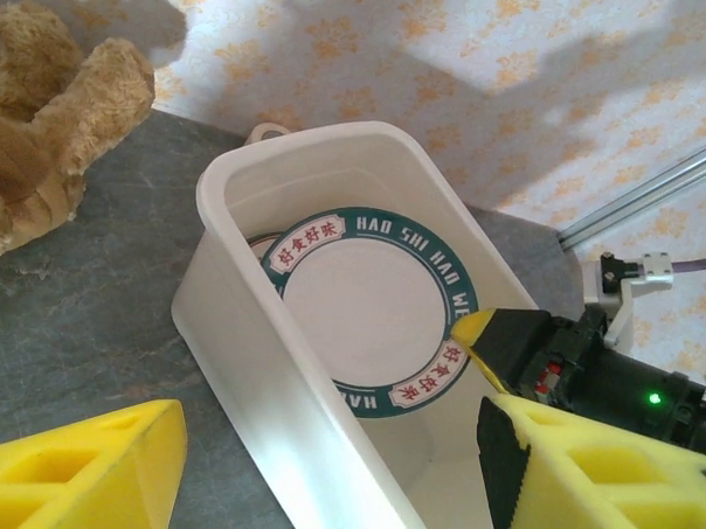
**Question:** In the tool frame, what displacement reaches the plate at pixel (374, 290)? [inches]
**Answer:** The hand-frame displacement from the fingertips to the plate at pixel (374, 290) is 1.4 in to the right, 5.0 in down and 10.4 in forward.

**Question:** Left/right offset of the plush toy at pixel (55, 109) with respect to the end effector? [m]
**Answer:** 0.204 m to the left or so.

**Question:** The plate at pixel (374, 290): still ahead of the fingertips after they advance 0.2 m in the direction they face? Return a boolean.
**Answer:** True

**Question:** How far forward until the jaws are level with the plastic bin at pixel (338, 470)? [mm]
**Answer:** About 121 mm, forward only.

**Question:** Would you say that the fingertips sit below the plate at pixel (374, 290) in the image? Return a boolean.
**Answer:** True.

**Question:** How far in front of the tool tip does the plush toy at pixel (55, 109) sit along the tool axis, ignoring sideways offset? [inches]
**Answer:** About 10.8 in along the axis.

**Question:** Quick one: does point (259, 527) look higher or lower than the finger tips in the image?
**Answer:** Point (259, 527) is lower in the image.

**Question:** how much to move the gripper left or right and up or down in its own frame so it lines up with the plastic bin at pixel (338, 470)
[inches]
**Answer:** It's 0.2 in to the right and 6.6 in down.

